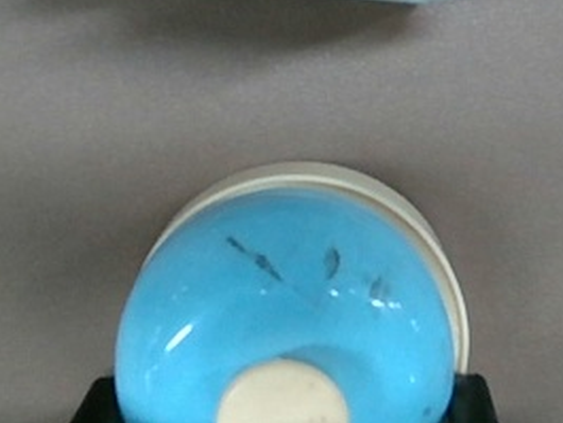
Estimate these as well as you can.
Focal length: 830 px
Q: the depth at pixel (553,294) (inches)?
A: 6.5 inches
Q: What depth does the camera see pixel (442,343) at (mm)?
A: 137 millimetres
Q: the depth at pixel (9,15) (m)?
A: 0.158 metres
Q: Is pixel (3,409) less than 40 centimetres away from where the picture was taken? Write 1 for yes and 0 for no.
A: 1
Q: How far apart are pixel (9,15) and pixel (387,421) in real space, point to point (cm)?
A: 10.2 centimetres
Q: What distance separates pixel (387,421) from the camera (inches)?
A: 5.2 inches
